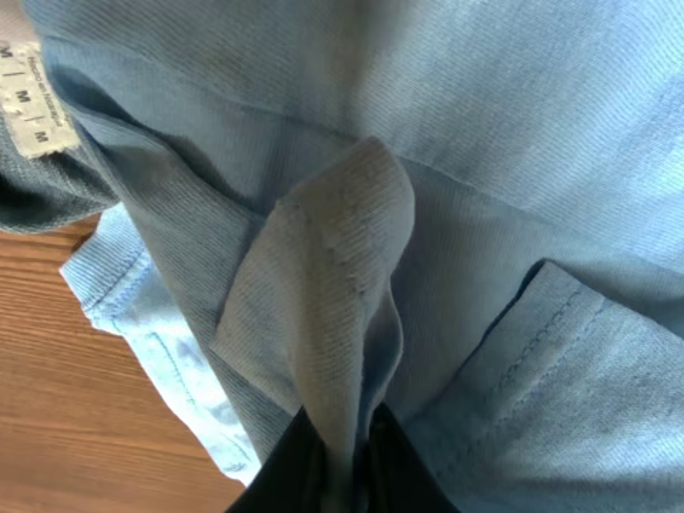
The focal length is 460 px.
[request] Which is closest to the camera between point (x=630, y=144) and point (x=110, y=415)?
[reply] Point (x=630, y=144).
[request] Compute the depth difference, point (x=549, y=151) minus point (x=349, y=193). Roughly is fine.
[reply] 28 millimetres.
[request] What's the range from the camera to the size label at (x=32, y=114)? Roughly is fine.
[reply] 99 millimetres.
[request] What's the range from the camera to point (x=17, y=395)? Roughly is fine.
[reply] 269 millimetres.
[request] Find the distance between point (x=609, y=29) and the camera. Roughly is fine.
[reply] 96 millimetres.
